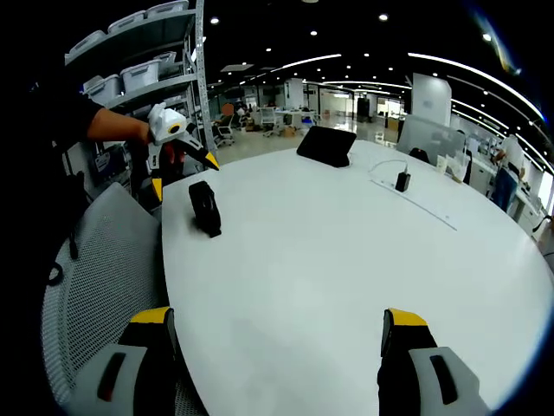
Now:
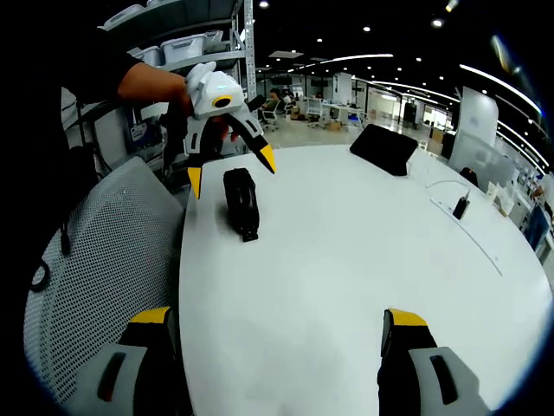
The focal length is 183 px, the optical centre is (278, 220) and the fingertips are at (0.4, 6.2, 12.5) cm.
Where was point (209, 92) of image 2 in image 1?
[166, 122]
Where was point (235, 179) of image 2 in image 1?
[197, 191]
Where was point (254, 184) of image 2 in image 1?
[212, 192]
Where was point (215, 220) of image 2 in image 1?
[187, 227]
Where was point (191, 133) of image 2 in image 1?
[152, 155]
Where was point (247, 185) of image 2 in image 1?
[207, 193]
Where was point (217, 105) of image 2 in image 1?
[171, 131]
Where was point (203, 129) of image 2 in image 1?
[160, 152]
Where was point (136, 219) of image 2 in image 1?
[123, 234]
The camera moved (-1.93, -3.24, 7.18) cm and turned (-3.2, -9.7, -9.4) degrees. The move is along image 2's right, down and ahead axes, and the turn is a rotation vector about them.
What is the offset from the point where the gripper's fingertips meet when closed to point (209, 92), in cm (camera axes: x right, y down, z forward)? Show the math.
In image 1: (166, 122)
Lens distortion: too large to triangulate
Depth by eye ~ 18.3 cm
Right of the camera ~ -9.0 cm
Down from the camera ~ -16.6 cm
Offset = (right, down, depth) - fingertips = (-9.0, -16.6, 18.3) - (0.4, 6.2, 12.5) = (-9.4, -22.8, 5.8) cm
Would closing now pinch that exact spot? no
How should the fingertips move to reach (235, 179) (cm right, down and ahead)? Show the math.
In image 1: (197, 191)
Lens distortion: small
With the camera's turn undone = (197, 191) rotated by (3.2, 9.7, 9.4) degrees = (237, 172)
Shift in y = 172 - 179 = -7 px, too small to triangulate
Depth by eye ~ 27.8 cm
Right of the camera ~ -6.9 cm
Down from the camera ~ -6.3 cm
Offset = (right, down, depth) - fingertips = (-6.9, -6.3, 27.8) - (0.4, 6.2, 12.5) = (-7.3, -12.5, 15.3) cm
Would closing now pinch that exact spot? no
